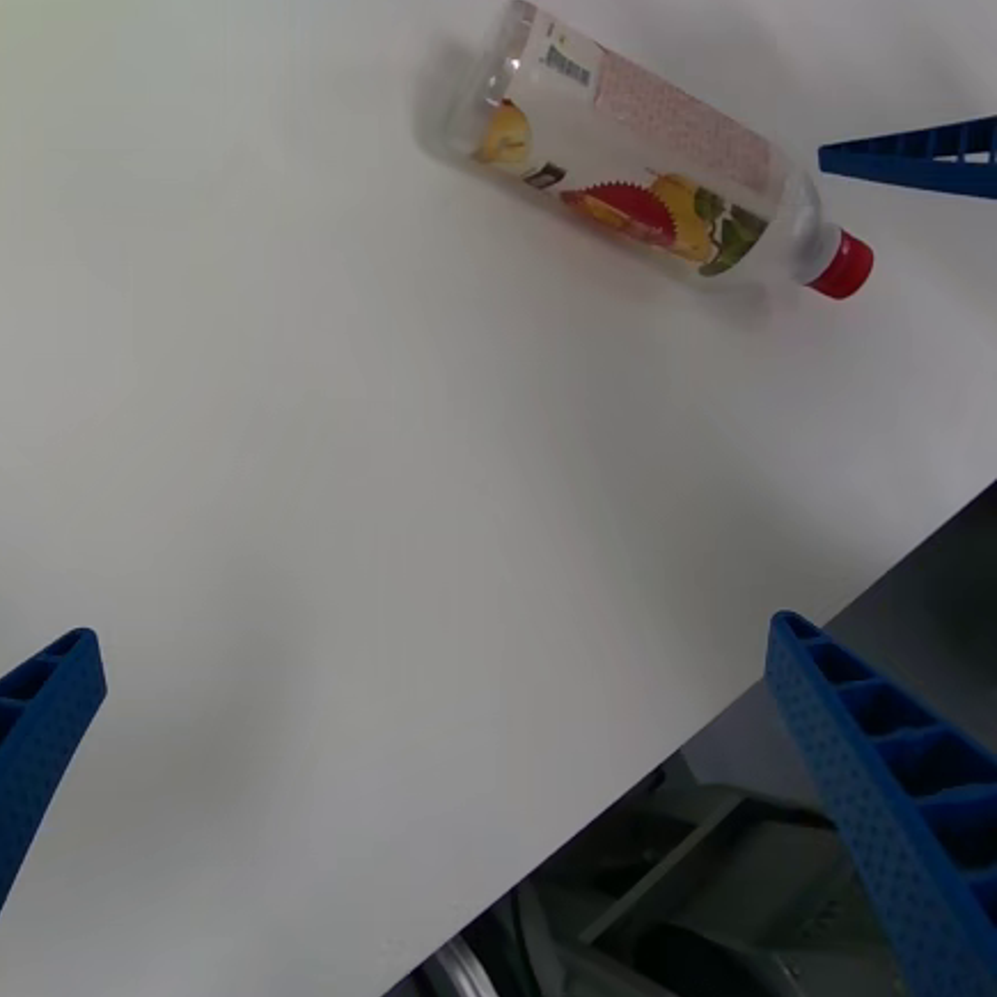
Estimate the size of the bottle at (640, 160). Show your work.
Physical size ≈ 20.6 cm
Edges: (478, 67), (860, 286)
Size in the image = sqrt((860 - 478)^2 + (286 - 67)^2) = 440 px
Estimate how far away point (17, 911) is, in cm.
25.5
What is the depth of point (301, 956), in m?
0.277
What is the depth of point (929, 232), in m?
0.530
